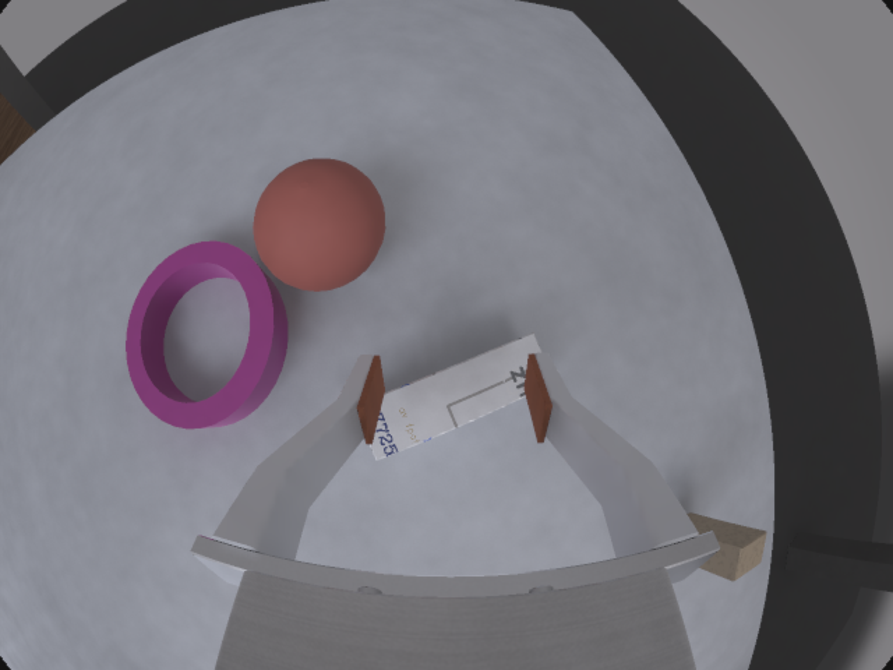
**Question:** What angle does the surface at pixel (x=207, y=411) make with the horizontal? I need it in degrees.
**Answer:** around 0°

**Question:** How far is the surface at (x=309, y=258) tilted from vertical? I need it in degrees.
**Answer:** around 34°

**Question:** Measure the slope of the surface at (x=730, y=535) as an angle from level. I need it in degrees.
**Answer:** around 90°

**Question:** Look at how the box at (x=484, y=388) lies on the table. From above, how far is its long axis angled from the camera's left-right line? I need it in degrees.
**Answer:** around 23°

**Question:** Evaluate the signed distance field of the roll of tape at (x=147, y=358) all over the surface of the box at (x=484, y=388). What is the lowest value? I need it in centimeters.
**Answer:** around 5 cm

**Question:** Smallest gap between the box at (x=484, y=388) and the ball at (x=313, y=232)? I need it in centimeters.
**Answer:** around 5 cm

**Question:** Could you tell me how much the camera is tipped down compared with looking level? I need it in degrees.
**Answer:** around 76°

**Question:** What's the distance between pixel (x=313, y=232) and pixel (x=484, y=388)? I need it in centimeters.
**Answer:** around 10 cm

